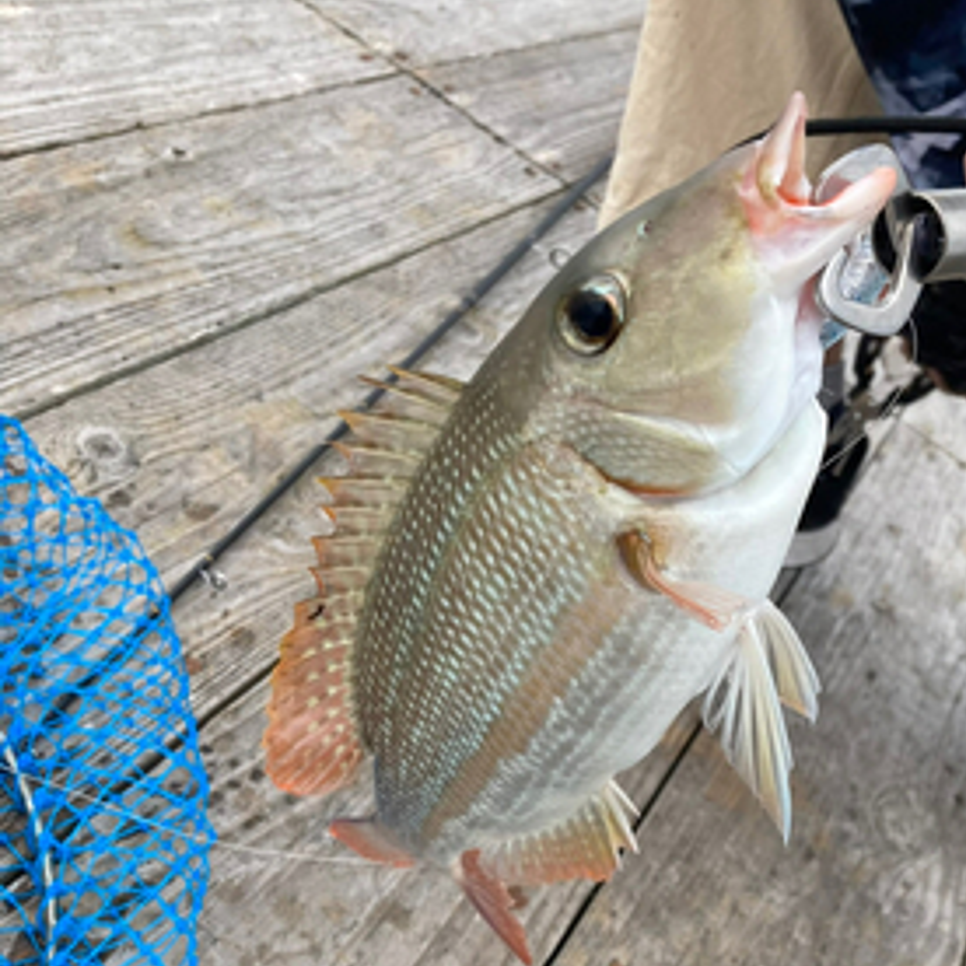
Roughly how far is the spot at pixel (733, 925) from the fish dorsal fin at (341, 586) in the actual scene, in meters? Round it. 0.26 m or so.
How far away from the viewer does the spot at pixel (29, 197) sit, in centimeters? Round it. Depth: 77 cm.
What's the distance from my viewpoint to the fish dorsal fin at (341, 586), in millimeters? Approximately 527 mm.
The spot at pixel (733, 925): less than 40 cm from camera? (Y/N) N
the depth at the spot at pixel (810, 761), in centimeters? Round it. I'd estimate 74 cm.
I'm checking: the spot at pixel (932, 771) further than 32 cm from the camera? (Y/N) Y
